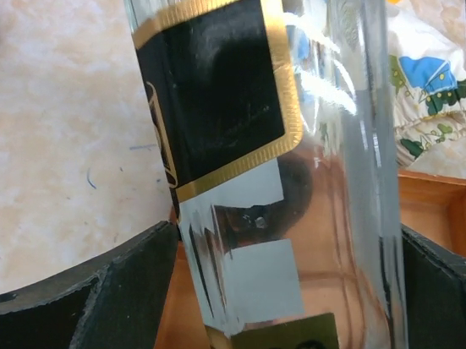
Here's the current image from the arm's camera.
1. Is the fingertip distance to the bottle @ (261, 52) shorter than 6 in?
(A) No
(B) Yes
B
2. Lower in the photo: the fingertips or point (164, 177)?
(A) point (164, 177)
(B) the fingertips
B
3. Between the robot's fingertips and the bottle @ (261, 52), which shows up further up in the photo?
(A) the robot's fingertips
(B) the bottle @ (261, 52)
B
